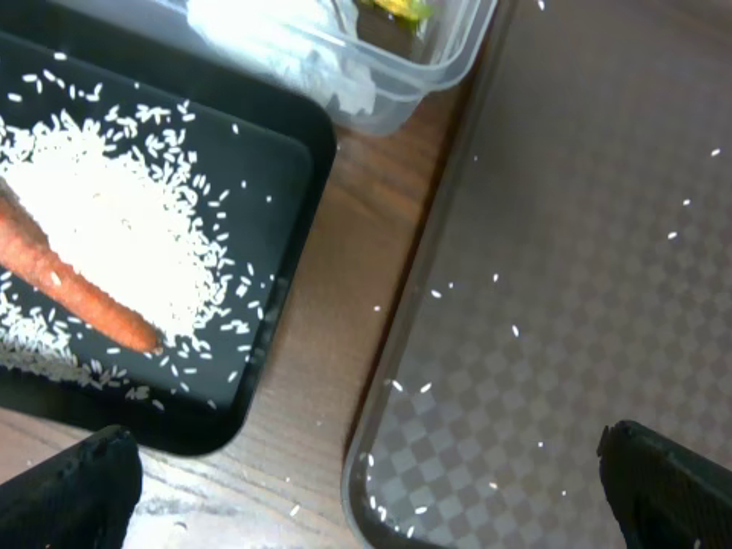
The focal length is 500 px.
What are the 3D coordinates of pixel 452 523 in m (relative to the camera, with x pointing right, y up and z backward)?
(0.050, -0.145, -0.286)

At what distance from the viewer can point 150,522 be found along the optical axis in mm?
263

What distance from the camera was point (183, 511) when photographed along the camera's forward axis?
26.6 centimetres

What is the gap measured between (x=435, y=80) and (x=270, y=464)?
21.5cm

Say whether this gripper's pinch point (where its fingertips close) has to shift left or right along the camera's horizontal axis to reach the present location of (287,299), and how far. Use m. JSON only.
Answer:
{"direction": "left", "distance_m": 0.044}

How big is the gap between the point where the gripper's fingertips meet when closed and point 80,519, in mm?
49

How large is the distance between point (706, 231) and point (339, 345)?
257mm

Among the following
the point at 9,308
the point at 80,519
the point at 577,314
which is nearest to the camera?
the point at 80,519

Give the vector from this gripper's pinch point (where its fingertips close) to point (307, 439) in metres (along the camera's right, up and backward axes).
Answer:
(-0.032, -0.060, -0.184)

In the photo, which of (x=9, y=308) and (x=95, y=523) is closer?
(x=95, y=523)

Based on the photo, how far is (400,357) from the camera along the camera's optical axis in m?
0.288

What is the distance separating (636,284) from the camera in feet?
1.037

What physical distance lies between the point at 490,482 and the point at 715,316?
18.7 centimetres

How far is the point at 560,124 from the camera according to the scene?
0.317 metres

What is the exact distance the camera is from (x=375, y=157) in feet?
0.981

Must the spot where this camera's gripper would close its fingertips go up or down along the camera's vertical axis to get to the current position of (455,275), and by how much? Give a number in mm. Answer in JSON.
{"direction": "up", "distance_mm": 33}

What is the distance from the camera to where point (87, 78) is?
0.893ft

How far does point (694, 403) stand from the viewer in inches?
12.43

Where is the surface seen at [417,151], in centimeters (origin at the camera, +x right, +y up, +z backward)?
(3.1, 7.5, -30.3)

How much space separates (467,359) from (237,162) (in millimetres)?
176

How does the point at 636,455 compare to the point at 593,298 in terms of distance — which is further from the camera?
the point at 593,298

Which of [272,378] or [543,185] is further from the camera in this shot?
[543,185]

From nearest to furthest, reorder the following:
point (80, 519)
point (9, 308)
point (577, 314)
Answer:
point (80, 519) → point (9, 308) → point (577, 314)

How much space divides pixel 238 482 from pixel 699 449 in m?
0.287

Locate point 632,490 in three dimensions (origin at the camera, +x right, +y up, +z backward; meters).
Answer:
(0.045, -0.036, -0.083)

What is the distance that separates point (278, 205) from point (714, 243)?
0.287 metres

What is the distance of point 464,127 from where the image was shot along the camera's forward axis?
306 millimetres
